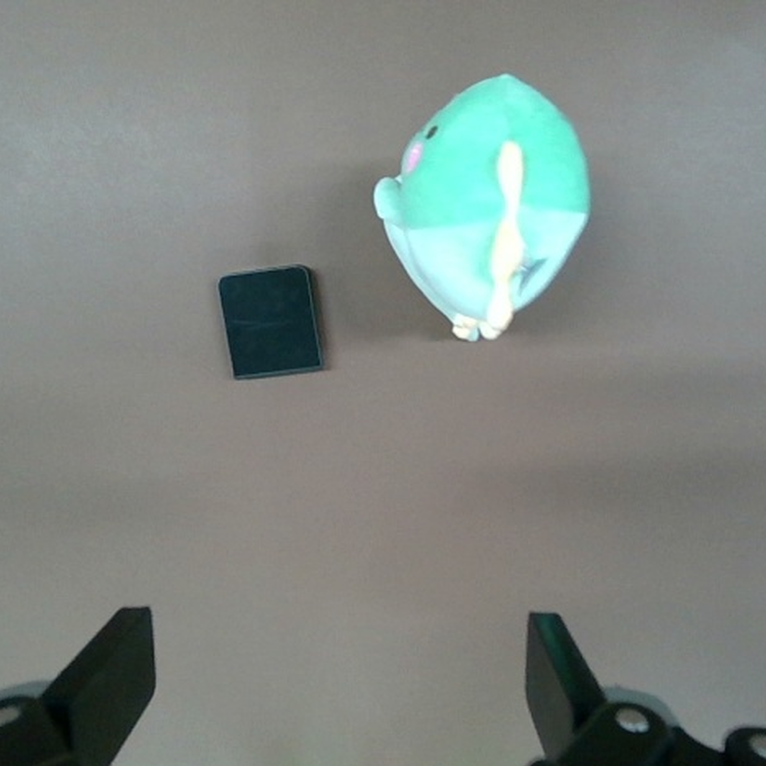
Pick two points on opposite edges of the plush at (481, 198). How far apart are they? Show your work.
True size ~ 10.8 cm
Endpoints: (416, 132), (556, 273)
Apparent size = sqrt((556 - 416)**2 + (273 - 132)**2) = 199 px
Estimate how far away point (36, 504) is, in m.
0.553
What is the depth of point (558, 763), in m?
0.092
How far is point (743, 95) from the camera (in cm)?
47.0
